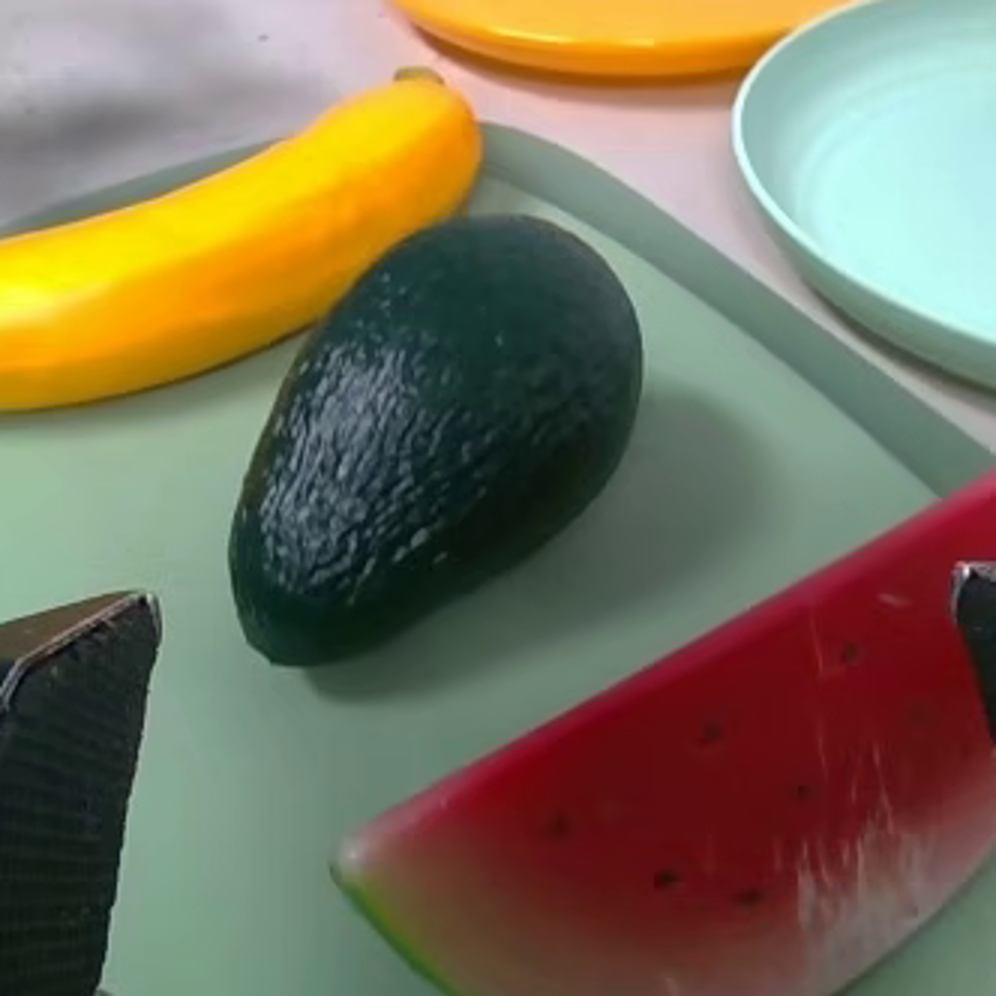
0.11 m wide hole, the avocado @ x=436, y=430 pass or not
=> Yes
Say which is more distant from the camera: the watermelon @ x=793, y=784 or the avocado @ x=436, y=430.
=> The avocado
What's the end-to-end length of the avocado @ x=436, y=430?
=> 0.090 m
